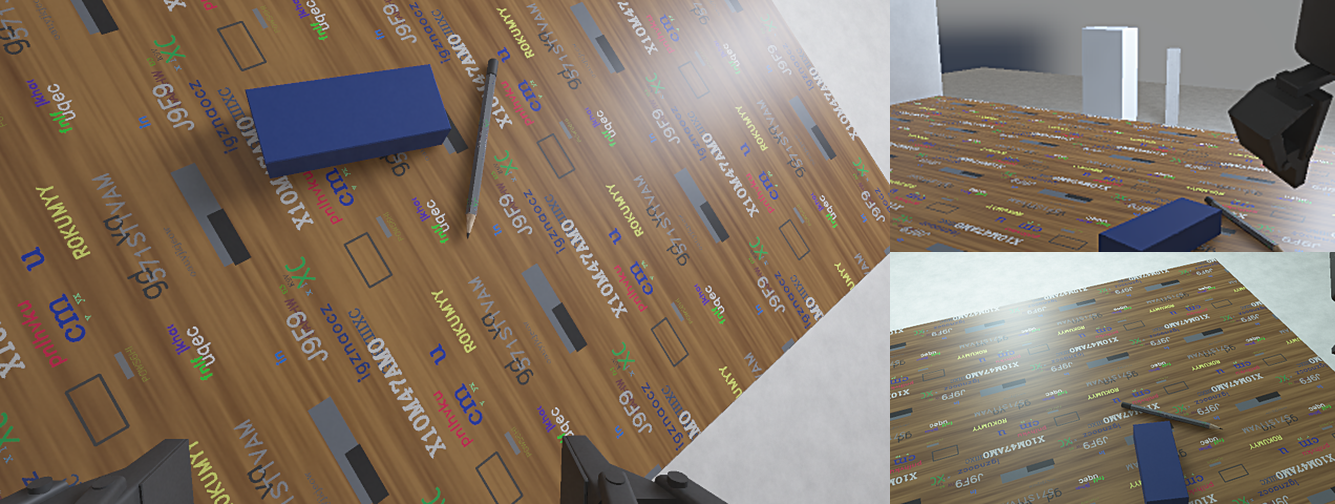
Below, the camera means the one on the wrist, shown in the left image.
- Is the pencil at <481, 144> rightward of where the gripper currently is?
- yes
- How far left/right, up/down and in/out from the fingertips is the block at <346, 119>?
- left 4.0 cm / up 12.9 cm / forward 16.7 cm
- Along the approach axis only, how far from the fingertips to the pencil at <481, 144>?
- 20.7 cm
